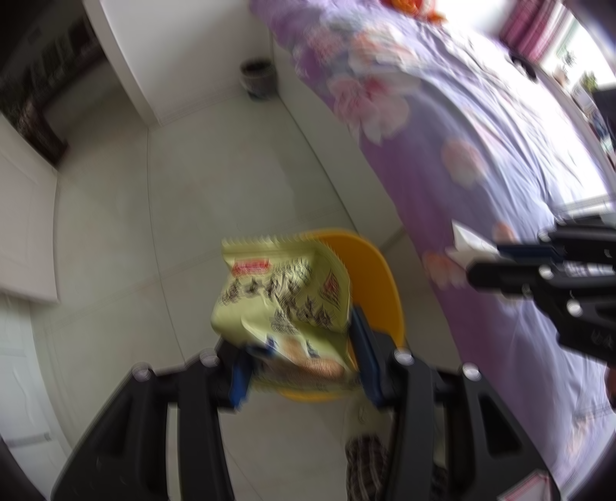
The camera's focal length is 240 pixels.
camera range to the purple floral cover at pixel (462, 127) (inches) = 10
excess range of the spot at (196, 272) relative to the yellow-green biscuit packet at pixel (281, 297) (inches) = 24
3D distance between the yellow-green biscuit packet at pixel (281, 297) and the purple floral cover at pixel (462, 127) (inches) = 15
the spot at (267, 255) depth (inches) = 4
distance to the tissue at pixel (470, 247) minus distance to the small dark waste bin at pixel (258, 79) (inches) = -27
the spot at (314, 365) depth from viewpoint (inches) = 3
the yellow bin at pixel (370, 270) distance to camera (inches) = 14
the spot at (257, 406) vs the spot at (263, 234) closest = spot at (257, 406)
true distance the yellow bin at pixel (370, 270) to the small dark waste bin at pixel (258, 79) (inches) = 36
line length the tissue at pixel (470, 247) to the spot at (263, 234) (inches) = 27
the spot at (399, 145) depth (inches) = 13
